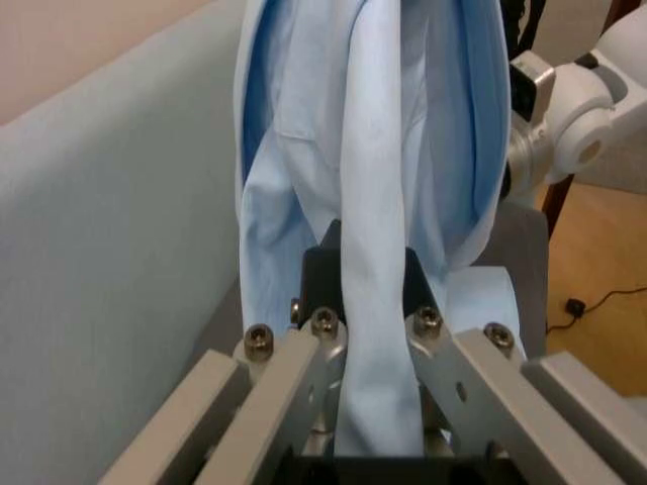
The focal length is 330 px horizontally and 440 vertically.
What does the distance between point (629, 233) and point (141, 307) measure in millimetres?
1612

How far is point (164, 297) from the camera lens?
0.612 metres

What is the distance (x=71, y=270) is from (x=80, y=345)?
89 mm

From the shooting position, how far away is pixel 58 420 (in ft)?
1.559

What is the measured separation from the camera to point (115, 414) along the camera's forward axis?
0.557 m

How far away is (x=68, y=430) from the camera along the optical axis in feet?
1.608

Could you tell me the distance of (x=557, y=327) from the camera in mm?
1046

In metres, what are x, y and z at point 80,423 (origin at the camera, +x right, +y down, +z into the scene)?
(-0.374, 0.210, 0.504)

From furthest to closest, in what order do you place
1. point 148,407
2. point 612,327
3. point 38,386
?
point 612,327 → point 148,407 → point 38,386

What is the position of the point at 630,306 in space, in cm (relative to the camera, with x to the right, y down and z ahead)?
(98.4, 15.1, 104.2)

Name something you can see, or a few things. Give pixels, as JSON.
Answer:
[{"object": "shirt", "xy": [379, 202]}]

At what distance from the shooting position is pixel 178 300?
64.2 centimetres

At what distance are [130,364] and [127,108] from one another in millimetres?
324

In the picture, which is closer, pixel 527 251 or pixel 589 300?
pixel 527 251

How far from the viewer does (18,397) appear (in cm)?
42.9

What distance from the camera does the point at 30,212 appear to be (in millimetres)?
417

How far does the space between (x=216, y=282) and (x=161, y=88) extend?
0.317 m

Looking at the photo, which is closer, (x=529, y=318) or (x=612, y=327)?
(x=529, y=318)
